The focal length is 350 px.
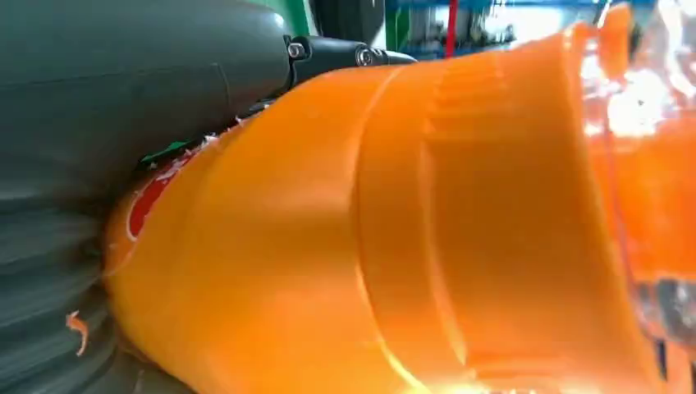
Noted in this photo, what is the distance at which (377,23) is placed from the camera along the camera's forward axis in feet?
2.980
